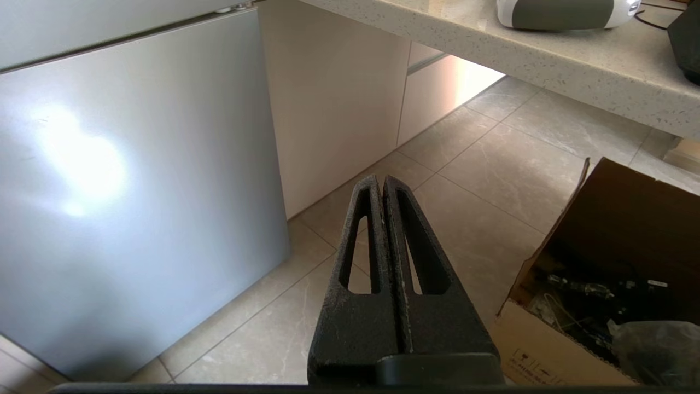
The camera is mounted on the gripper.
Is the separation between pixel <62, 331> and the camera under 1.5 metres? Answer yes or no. yes
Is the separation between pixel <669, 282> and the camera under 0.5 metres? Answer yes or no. no
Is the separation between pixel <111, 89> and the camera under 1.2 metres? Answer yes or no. yes
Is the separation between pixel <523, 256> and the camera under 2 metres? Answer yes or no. yes
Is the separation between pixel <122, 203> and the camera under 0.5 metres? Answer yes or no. no
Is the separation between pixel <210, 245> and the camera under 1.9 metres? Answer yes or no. yes
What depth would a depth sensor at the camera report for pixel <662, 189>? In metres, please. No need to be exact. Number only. 0.90
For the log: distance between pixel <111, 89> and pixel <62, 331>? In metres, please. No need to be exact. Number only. 0.50
